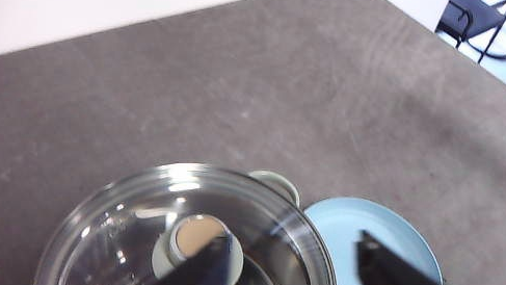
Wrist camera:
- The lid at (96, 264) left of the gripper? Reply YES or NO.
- YES
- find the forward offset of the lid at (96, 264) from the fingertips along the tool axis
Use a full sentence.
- Moving straight along its axis, the tool tip reaches the level of the lid at (96, 264) after 23.6 cm.
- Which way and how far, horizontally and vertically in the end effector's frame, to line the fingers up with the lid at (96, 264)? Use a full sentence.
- In the end effector's frame, pointing the fingers straight at the lid at (96, 264) calls for a shift of 17.2 cm to the left and 16.4 cm down.
